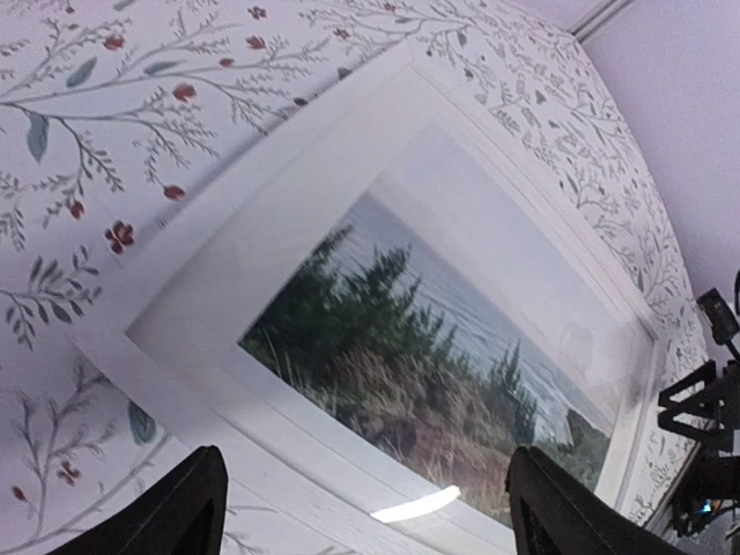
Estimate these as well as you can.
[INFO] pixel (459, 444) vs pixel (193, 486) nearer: pixel (193, 486)
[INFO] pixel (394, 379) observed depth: 224 millimeters
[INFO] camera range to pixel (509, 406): 254 millimeters
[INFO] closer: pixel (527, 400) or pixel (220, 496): pixel (220, 496)
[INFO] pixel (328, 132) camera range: 256 millimeters
